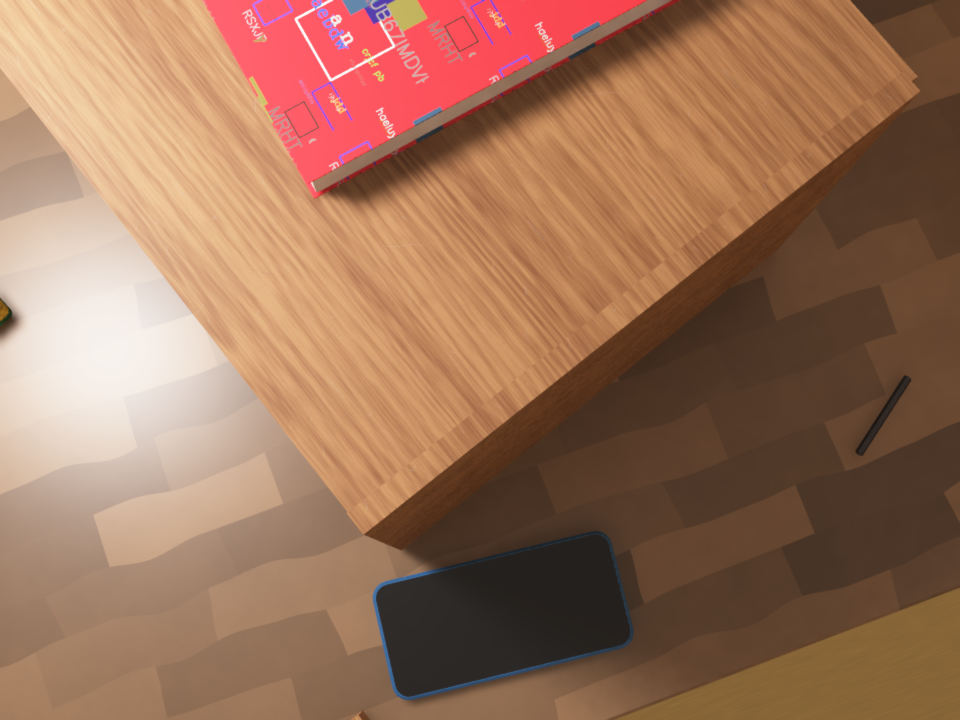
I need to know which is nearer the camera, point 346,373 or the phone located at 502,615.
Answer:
Closer: point 346,373
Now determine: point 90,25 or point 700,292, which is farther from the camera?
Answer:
point 700,292
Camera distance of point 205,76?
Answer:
23.5 in or so.
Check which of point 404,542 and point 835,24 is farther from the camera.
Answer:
I'd go with point 404,542.
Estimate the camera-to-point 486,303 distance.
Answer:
Maybe 22.9 in.
